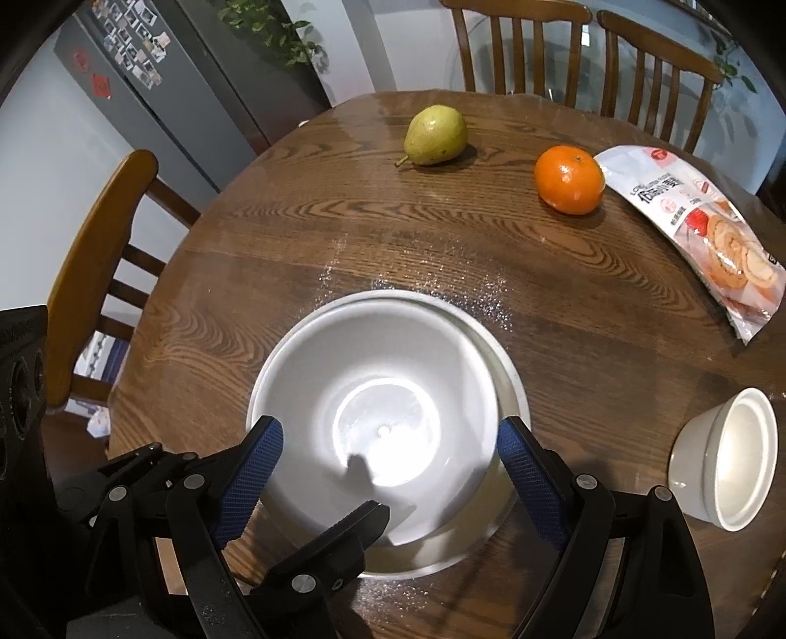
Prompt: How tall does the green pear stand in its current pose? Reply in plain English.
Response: I'd say 5.3 cm.

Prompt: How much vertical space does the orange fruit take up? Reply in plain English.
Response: It's 4.9 cm tall.

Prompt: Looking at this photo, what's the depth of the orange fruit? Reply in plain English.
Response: Depth: 17.2 cm.

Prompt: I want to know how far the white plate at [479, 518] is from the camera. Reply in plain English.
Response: 10.6 cm, roughly.

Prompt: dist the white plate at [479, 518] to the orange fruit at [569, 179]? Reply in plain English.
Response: About 22.2 cm apart.

